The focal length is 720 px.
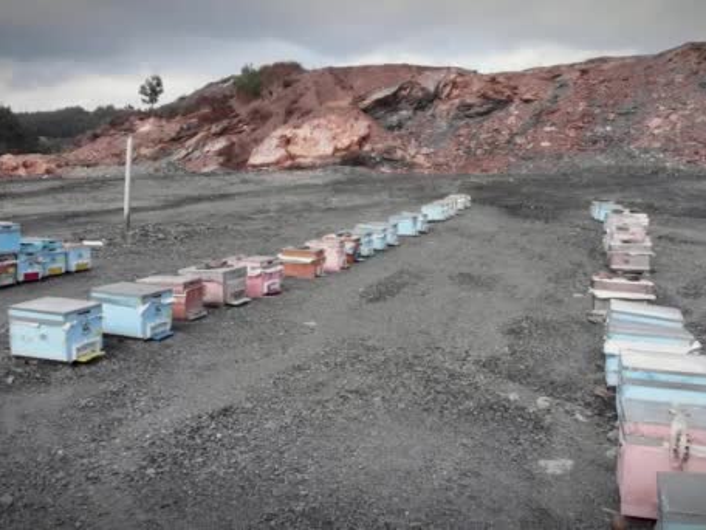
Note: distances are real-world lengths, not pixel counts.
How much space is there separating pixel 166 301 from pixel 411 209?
54.1ft

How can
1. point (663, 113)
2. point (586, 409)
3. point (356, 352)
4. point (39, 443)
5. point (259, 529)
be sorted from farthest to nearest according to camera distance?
point (663, 113), point (356, 352), point (586, 409), point (39, 443), point (259, 529)

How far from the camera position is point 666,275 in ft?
46.5

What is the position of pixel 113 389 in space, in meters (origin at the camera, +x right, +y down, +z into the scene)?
(-2.36, 1.23, 7.17)

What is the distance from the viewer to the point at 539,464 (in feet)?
19.2

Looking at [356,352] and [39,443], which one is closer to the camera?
[39,443]

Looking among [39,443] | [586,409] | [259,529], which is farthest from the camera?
[586,409]

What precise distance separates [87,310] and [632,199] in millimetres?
22451

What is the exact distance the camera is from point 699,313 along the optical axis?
11.2 meters

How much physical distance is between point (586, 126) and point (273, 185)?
57.8 feet

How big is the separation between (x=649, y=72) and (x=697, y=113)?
5.64 m

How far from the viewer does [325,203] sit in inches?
1019

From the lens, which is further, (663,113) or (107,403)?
(663,113)

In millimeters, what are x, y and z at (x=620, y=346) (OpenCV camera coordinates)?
(2691, 819, 7097)

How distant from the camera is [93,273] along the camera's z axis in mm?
12963

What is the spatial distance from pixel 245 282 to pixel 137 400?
14.6ft

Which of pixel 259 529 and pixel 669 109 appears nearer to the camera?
pixel 259 529

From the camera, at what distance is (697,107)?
3552 cm

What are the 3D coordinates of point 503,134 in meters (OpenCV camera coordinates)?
(8.41, -7.28, 39.48)

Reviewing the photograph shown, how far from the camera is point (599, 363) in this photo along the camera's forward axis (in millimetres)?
8573

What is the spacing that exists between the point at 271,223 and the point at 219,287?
10.3 m

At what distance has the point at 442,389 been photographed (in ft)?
24.5

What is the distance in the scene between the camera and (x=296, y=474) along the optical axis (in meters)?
5.56
